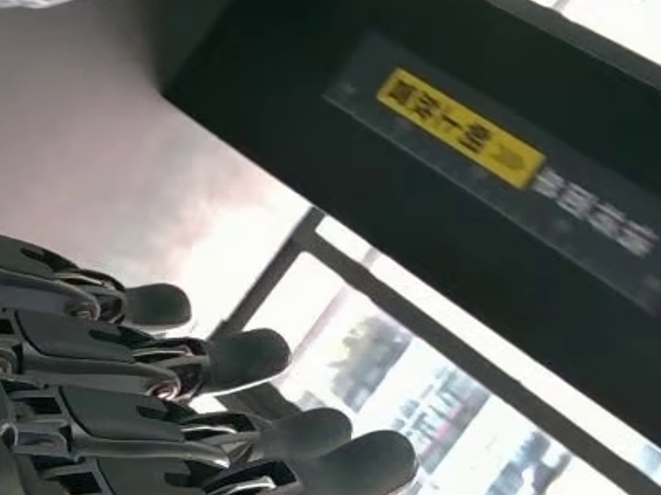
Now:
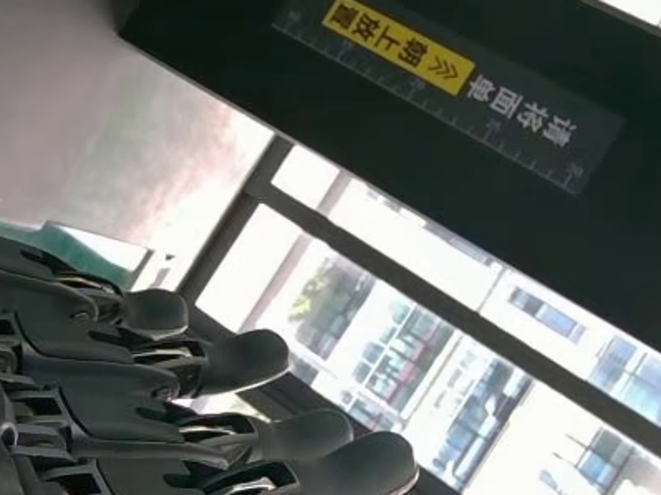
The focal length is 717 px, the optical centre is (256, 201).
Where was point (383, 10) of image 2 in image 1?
[444, 89]
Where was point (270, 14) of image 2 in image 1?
[323, 84]
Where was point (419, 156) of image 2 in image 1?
[475, 251]
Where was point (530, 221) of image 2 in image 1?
[596, 335]
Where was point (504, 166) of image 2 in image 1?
[569, 271]
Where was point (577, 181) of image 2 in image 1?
[655, 297]
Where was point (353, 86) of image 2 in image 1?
[407, 169]
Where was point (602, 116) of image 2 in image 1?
out of view
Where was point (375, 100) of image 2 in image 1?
[430, 185]
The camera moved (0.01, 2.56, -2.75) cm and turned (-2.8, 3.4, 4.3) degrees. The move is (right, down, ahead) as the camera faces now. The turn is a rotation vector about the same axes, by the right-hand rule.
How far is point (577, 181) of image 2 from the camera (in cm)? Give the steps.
In image 1: (655, 297)
Lens distortion: small
Without the rotation = (655, 297) rotated by (2.8, -3.4, -4.3) degrees = (604, 232)
Disparity in y = 232 - 181 = 51 px
Pixels from centre = 232 - 201 = 31 px
Depth = (focal length * move down - pixels from centre * move ahead) / disparity = (717 * 2.56 - 31 * (-2.75)) / 51 = (1835.52 - (-85.25)) / 51 = 1920.77 / 51 = 37.7 cm
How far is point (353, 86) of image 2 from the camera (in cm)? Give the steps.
In image 1: (407, 169)
Lens distortion: small
Without the rotation = (407, 169) rotated by (2.8, -3.4, -4.3) degrees = (359, 125)
Disparity in y = 125 - 86 = 39 px
Pixels from centre = 125 - 201 = -76 px
Depth = (focal length * move down - pixels from centre * move ahead) / disparity = (717 * 2.56 - (-76) * (-2.75)) / 39 = (1835.52 - 209) / 39 = 1626.52 / 39 = 41.7 cm
